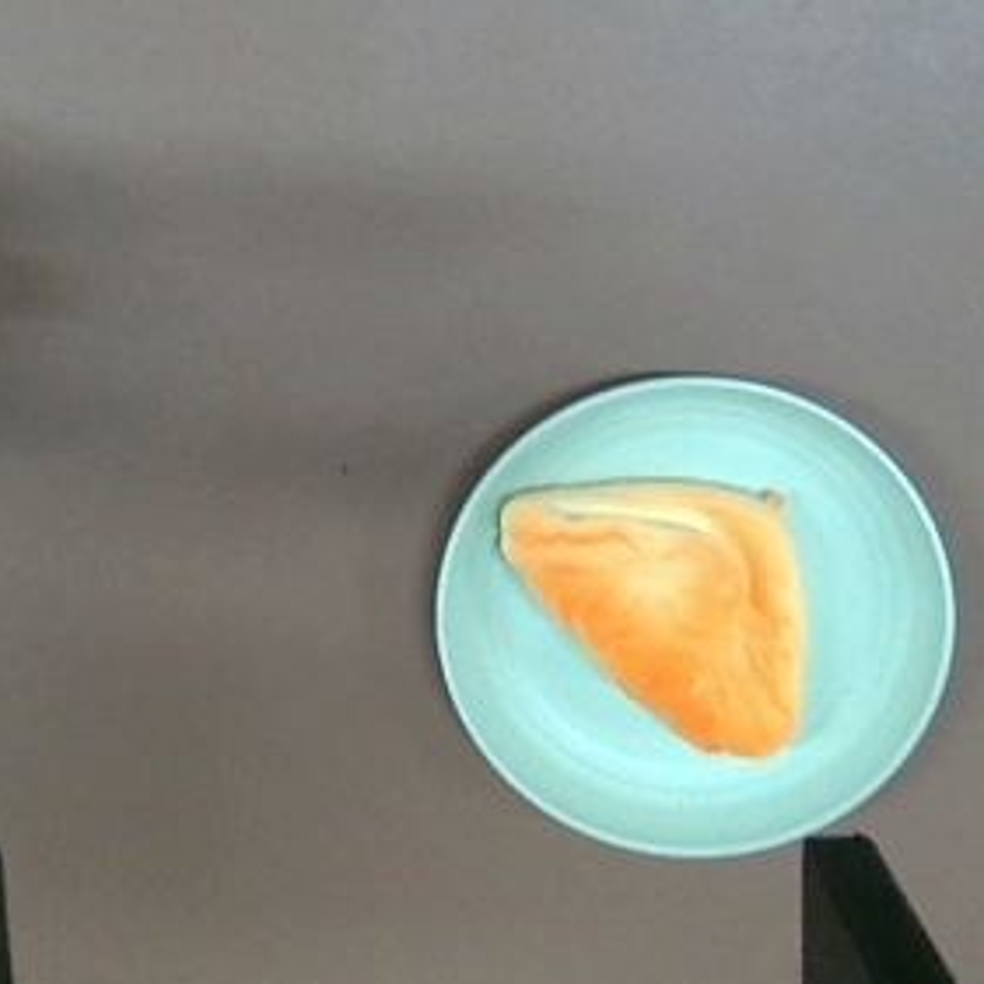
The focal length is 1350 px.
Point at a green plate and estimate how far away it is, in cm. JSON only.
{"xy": [576, 747], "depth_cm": 55.2}
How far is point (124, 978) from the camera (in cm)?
60.8
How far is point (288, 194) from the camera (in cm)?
52.5
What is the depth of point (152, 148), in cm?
52.6
